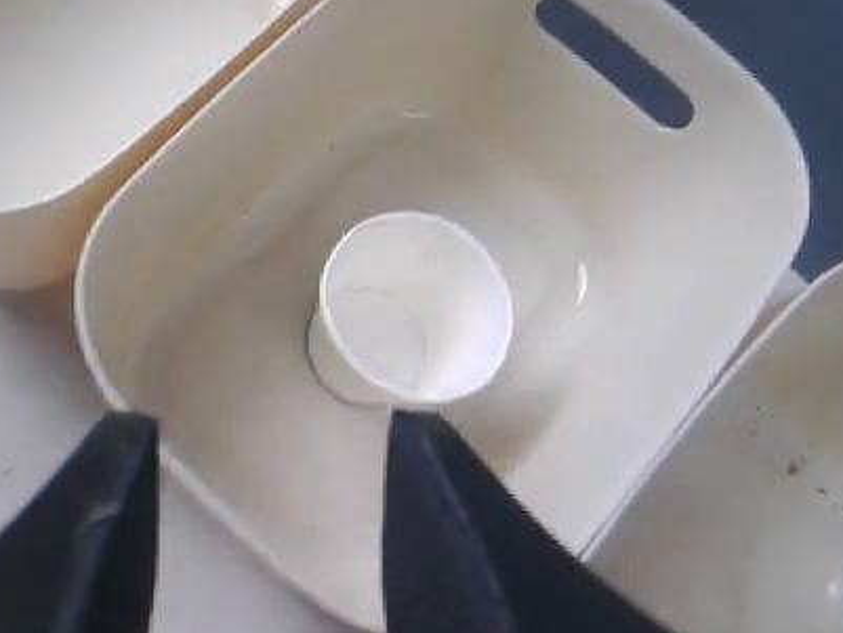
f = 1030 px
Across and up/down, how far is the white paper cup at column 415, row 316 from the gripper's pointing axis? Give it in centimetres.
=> right by 6.5 centimetres, down by 13.9 centimetres
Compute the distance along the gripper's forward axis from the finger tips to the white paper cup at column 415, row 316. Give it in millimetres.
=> 323 millimetres
